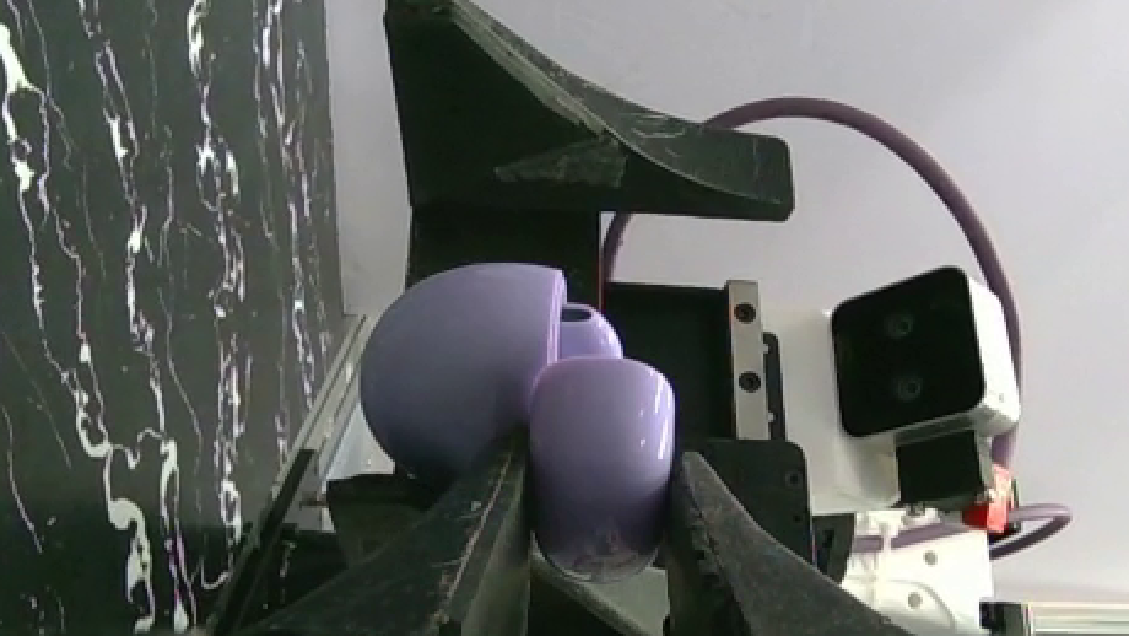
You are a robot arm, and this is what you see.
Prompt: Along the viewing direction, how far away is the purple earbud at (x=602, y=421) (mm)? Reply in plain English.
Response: Measured from the camera, the purple earbud at (x=602, y=421) is 128 mm away.

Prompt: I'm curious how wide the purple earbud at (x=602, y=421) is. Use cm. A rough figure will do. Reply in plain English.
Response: A grasp on the purple earbud at (x=602, y=421) requires a jaw opening of about 2 cm.

